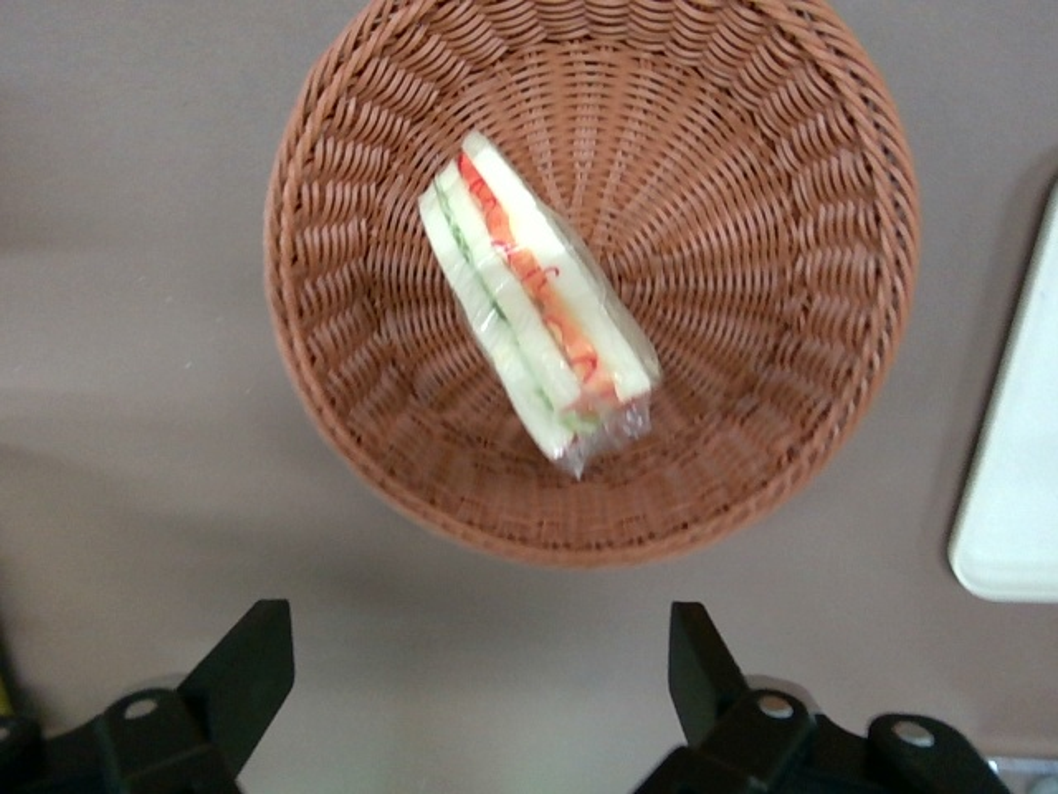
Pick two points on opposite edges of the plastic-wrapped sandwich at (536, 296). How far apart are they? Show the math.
True span ≈ 5.6 cm
Opposite edges: (477, 337), (592, 260)
Span in pixels = √((592 − 477)² + (337 − 260)²) = 138 px
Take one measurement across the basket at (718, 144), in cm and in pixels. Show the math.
True span ≈ 28.8 cm
Opposite edges: (268, 282), (913, 282)
Span in pixels = 913 − 268 = 645 px
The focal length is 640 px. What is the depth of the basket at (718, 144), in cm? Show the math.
Depth = focal length × true span / span in pixels = 640 × 28.8 / 645 = 28.6 cm
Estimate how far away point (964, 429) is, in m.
0.363
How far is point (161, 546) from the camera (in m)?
0.420
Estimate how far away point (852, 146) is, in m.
0.267
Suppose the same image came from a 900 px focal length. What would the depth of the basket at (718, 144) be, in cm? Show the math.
Depth = focal length × true span / span in pixels = 900 × 28.8 / 645 = 40.2 cm
